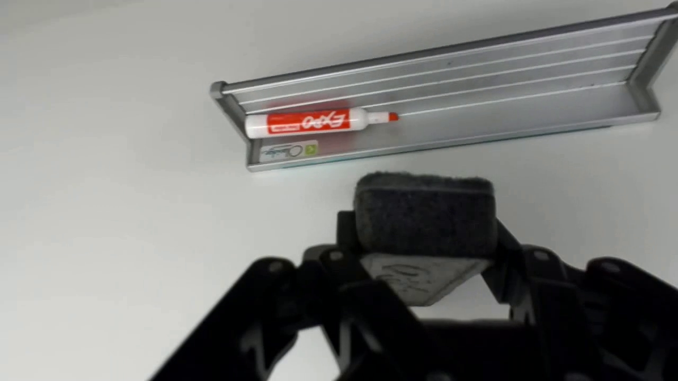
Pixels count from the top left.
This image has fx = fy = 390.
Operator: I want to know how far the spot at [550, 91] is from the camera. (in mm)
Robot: 290 mm
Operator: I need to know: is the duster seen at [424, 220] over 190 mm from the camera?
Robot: no
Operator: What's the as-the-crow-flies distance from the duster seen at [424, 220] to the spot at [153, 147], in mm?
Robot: 314 mm
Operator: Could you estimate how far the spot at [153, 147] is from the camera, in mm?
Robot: 364 mm
